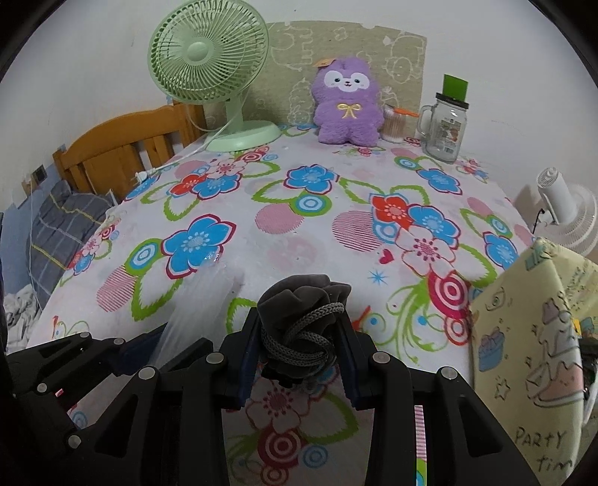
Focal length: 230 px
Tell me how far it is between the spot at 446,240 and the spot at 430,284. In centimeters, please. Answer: Around 7.4 cm, point to point.
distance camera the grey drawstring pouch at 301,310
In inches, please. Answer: Roughly 3.9 in from the viewpoint.
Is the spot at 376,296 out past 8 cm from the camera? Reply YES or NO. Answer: YES
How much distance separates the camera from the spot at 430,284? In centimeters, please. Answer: Looks like 18.4 cm.
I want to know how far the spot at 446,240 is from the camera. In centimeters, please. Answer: The camera is 22.2 cm from the spot at 446,240.
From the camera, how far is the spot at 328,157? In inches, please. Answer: Around 14.4 in.
